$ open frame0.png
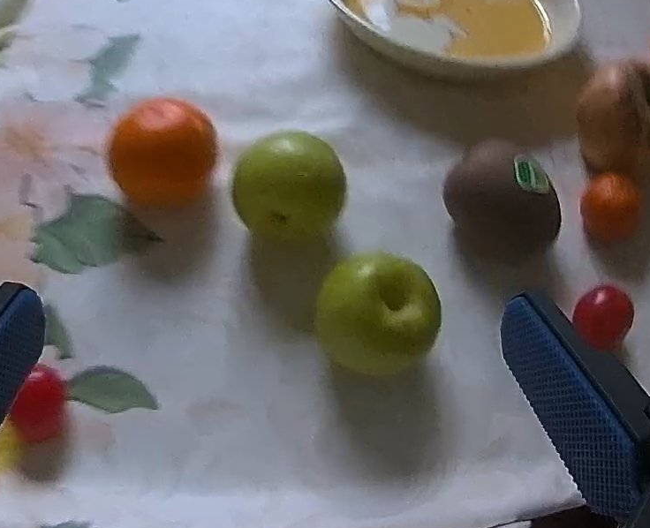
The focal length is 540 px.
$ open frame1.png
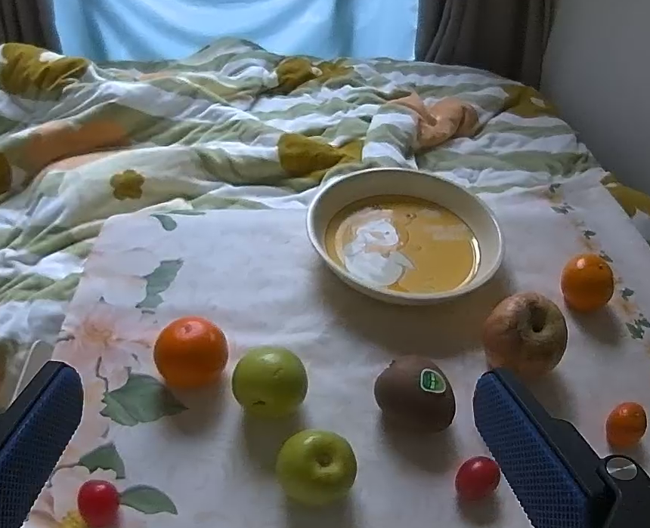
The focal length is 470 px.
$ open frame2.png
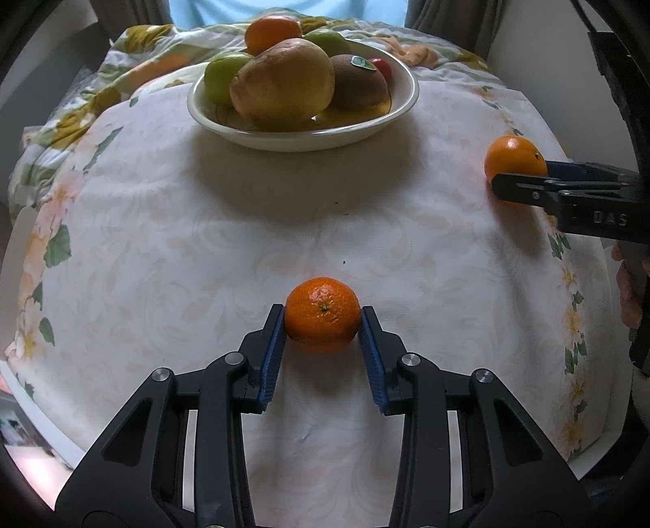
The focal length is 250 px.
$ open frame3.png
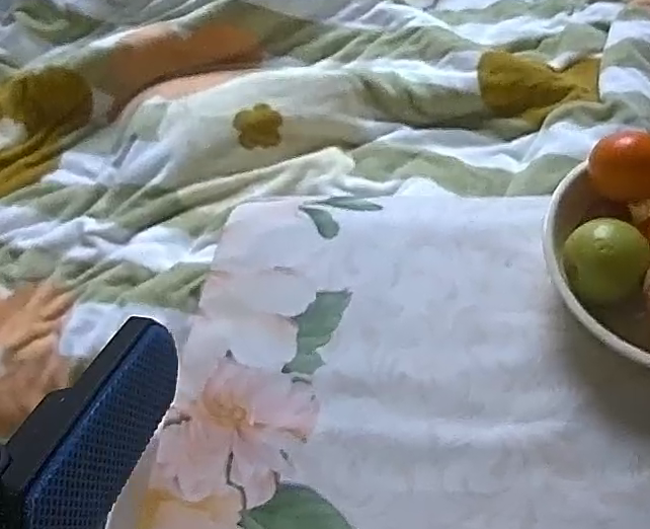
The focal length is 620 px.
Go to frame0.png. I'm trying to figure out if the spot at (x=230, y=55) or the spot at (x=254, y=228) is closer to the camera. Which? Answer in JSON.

{"estimate": "spot at (x=254, y=228)"}

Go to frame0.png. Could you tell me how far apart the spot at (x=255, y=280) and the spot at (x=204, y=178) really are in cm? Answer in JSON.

{"estimate_cm": 5.6}

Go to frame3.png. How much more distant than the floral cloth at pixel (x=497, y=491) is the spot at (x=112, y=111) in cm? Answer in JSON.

{"estimate_cm": 60.3}

